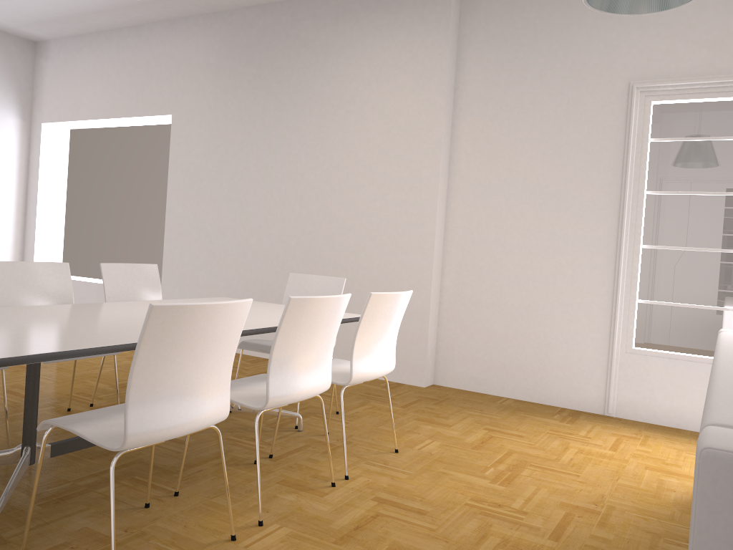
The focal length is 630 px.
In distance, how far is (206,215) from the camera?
21.8 feet

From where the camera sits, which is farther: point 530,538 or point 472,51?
point 472,51

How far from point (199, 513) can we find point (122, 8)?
5841 millimetres

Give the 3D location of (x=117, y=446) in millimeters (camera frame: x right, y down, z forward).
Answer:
(-793, 587, 2018)

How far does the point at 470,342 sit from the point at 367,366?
2.30 metres

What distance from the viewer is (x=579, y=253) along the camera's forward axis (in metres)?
4.94

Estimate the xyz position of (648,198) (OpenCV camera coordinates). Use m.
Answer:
(2.11, -0.47, 4.75)

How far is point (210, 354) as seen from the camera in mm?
2214

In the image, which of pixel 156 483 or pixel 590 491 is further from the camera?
pixel 590 491

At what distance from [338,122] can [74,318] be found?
11.4 feet

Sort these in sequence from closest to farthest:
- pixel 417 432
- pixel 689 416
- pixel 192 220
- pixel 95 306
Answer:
pixel 95 306
pixel 417 432
pixel 689 416
pixel 192 220

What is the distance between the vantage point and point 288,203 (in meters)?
6.12

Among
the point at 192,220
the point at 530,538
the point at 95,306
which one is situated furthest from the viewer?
the point at 192,220

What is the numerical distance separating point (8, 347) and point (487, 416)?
10.8 ft

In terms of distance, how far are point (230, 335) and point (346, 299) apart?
73 cm

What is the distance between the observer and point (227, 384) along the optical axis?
237 centimetres

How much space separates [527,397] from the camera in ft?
16.8

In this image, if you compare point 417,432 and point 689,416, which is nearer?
point 417,432

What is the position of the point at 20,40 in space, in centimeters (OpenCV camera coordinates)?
(-436, -279, 800)

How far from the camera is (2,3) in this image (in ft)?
22.4

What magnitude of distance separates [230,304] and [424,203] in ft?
11.2

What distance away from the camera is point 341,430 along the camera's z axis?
3962 mm

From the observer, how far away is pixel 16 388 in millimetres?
4429
